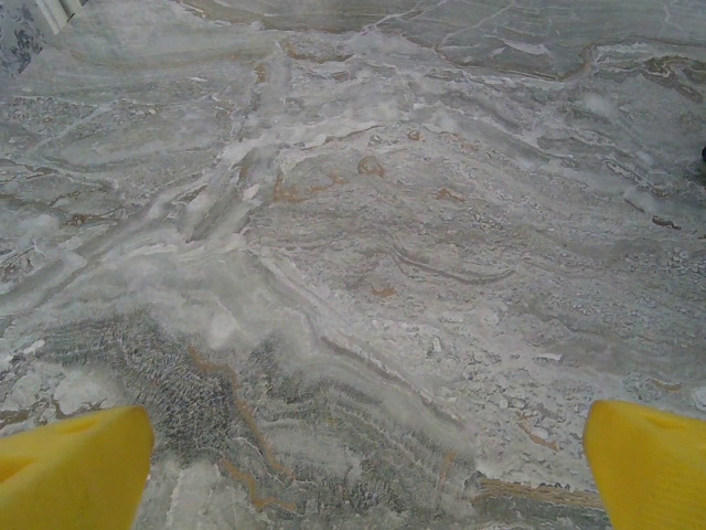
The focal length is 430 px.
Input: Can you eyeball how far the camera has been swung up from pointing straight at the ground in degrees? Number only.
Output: 36
